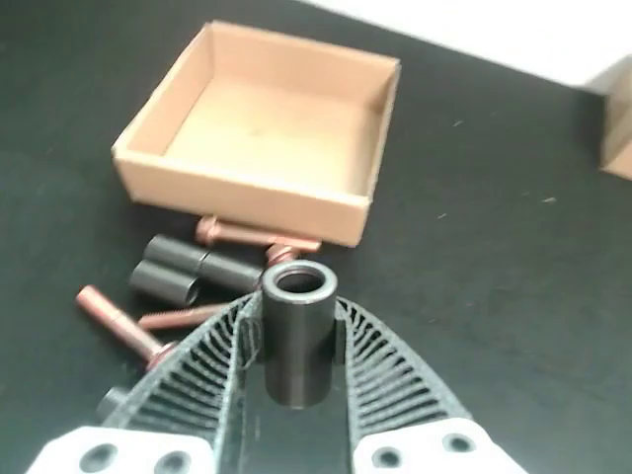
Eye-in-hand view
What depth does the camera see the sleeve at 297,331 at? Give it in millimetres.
118 mm
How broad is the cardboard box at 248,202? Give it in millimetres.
163 mm
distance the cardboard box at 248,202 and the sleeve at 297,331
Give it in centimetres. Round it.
16 cm
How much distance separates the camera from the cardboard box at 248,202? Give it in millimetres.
269 mm
